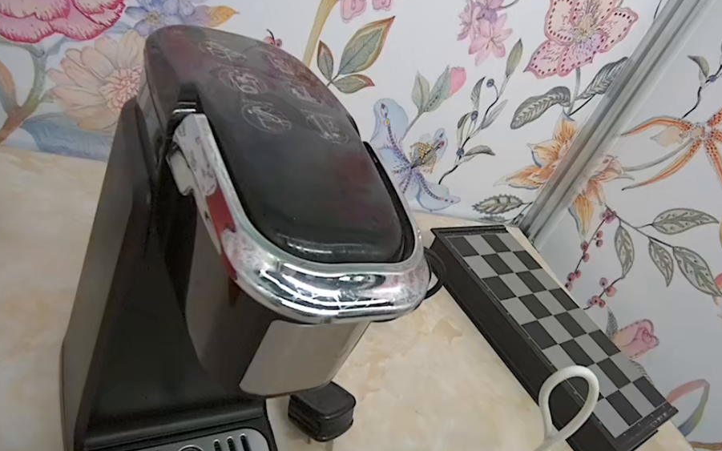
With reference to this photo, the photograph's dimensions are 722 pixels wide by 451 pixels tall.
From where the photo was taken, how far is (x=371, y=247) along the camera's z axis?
217 millimetres

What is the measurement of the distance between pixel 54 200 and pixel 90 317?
23.1 centimetres

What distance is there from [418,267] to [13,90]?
0.479 metres

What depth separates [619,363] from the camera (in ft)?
2.036

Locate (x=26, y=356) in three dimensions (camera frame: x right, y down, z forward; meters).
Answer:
(-0.220, 0.082, 0.380)

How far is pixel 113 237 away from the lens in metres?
0.285

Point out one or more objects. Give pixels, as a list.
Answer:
- thin white cord (566, 372)

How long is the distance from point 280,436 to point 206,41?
0.267 metres

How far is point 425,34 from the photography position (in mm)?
649

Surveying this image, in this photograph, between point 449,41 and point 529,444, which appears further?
point 449,41

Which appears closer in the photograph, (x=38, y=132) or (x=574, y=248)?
(x=38, y=132)

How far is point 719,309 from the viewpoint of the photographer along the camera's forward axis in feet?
2.233

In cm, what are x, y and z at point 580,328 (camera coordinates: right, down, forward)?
(27.3, 12.0, 64.3)

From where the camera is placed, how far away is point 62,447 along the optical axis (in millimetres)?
345

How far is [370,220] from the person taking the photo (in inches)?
8.94

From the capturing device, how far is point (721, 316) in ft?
2.222

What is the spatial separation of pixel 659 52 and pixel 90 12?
2.429 feet

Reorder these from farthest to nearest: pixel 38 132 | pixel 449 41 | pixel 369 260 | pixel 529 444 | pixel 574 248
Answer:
pixel 574 248 > pixel 449 41 > pixel 38 132 > pixel 529 444 > pixel 369 260
